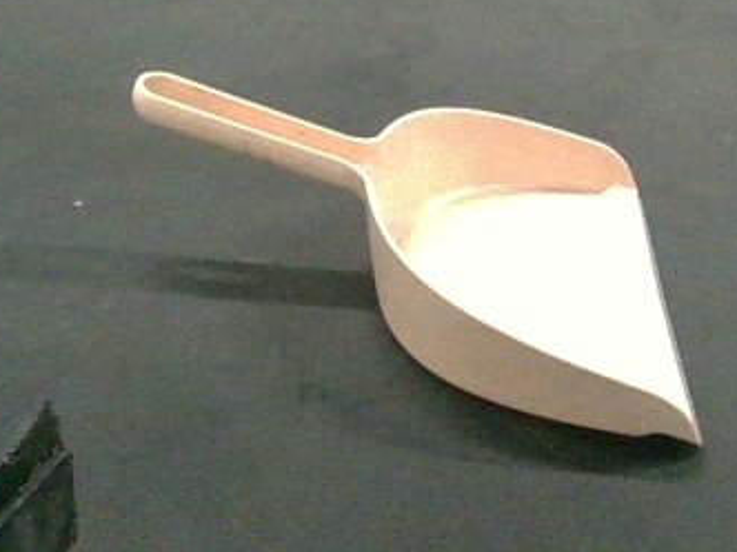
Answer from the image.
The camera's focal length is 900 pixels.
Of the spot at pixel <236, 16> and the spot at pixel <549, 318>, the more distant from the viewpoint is the spot at pixel <236, 16>.
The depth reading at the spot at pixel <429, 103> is 708 millimetres.
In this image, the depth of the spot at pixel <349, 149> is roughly 466 millimetres.
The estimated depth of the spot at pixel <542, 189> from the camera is 572 millimetres.
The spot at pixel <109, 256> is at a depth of 505 millimetres.
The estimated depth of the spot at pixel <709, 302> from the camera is 481 millimetres.
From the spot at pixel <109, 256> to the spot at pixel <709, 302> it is 330 millimetres.
